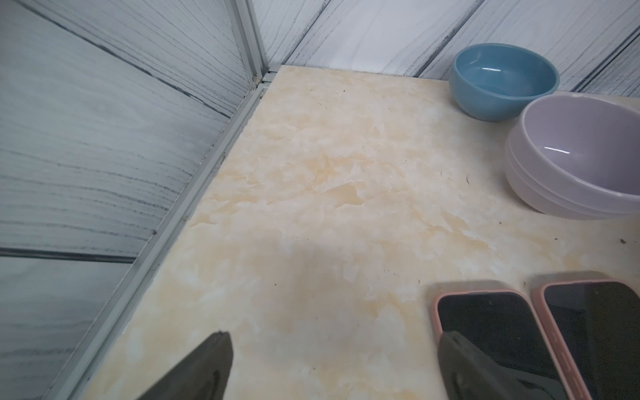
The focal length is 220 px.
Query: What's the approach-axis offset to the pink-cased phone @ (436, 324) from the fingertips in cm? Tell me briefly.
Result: 5.0 centimetres ahead.
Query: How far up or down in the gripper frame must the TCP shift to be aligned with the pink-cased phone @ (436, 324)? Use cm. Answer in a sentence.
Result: Move the gripper 5.8 centimetres down.
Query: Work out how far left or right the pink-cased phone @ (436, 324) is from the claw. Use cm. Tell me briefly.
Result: Maybe 8.2 centimetres right.
